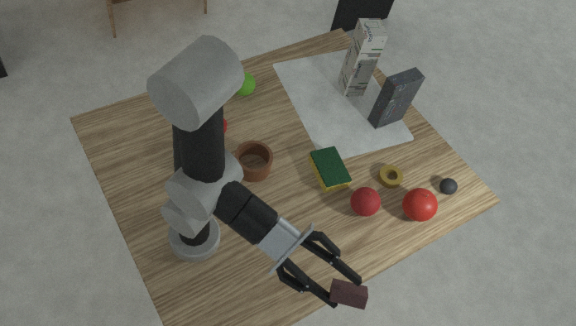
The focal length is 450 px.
Pixel (468, 295) sits 182.5 centimeters from the camera.
The additional distance from the camera to the box seen at (396, 98), beyond the block seen at (348, 294), is 43.6 centimeters.
Seen from the camera, pixel (44, 177) lies at a depth of 182.3 centimeters.
Pixel (393, 117) lies at roughly 126.2 centimeters from the camera.
By my estimate, pixel (187, 128) is 58.1 centimeters from the camera.
The camera sees pixel (152, 172) at a depth of 108.3 centimeters.
